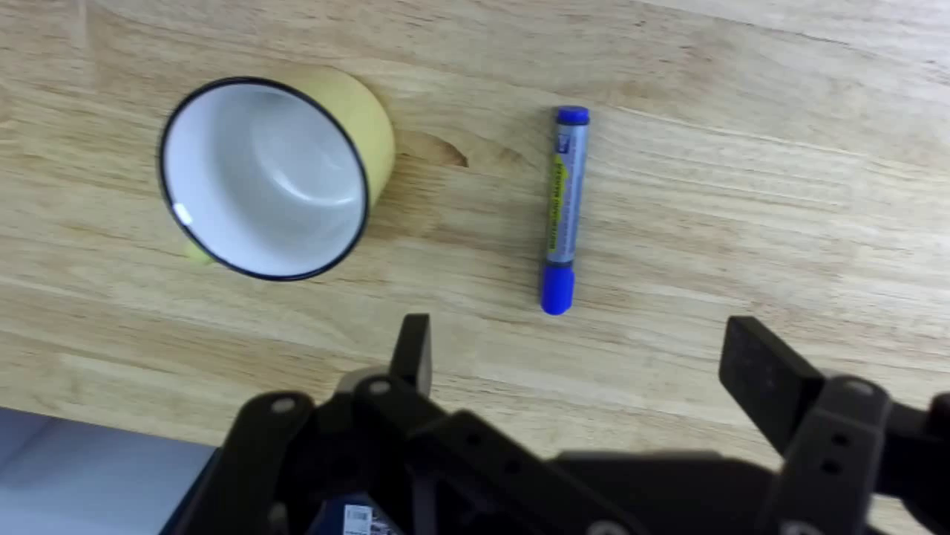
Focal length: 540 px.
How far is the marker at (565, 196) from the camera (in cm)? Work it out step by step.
True span ≈ 12.9 cm
Endpoints: (555, 315), (573, 106)
Apparent span = √((573 - 555)² + (315 - 106)²) = 210 px
Depth = focal length × true span / apparent span = 540 × 12.9 / 210 = 33.2 cm
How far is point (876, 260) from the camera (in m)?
0.330
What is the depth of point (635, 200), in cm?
32.5
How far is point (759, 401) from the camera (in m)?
0.139
